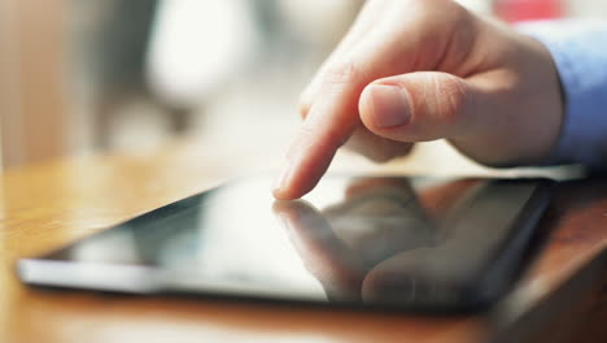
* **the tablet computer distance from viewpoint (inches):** 16
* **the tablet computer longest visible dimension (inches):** 7
